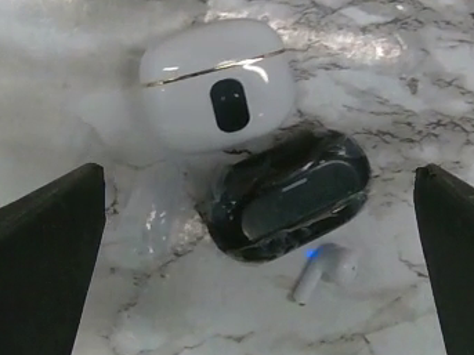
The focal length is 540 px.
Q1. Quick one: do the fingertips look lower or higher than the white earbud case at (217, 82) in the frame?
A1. In the frame, the fingertips appear lower than the white earbud case at (217, 82).

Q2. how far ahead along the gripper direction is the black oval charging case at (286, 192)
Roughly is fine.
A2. The black oval charging case at (286, 192) is 0.02 meters ahead.

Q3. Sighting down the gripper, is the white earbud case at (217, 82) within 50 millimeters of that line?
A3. Yes.

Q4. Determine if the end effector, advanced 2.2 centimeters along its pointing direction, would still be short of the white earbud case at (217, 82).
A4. Yes.

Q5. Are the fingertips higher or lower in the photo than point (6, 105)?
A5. The fingertips are lower in the photo.

